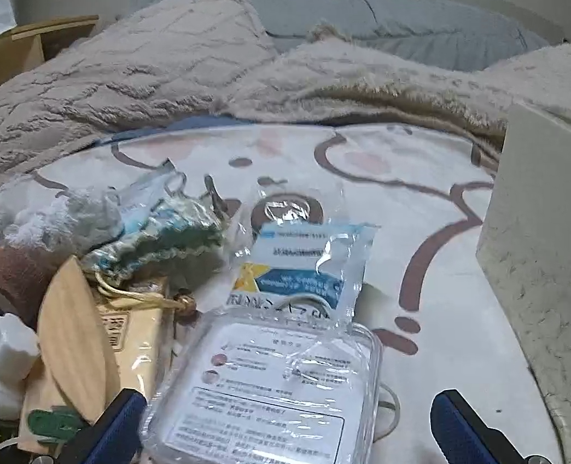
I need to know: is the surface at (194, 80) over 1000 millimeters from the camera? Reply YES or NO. NO
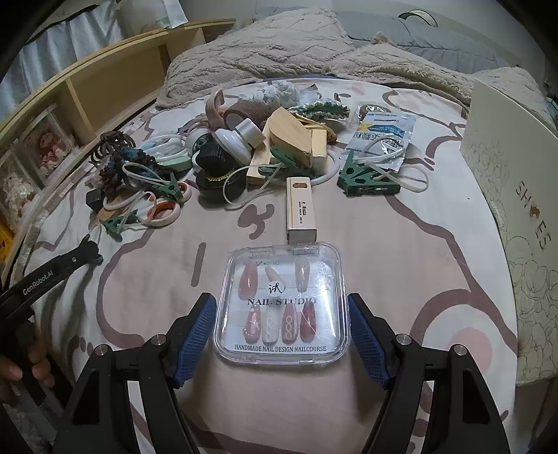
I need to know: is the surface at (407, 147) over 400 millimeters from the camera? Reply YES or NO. NO
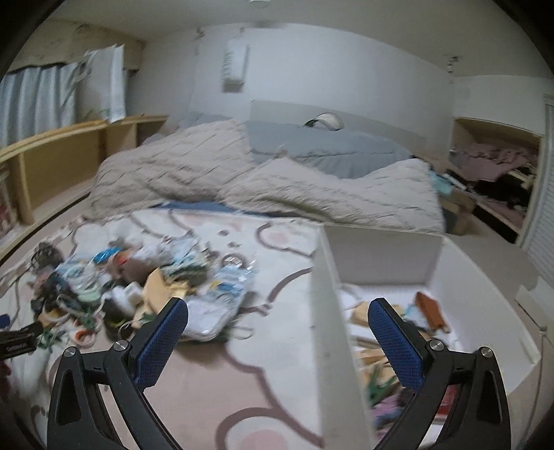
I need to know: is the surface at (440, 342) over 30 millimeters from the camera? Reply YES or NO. YES
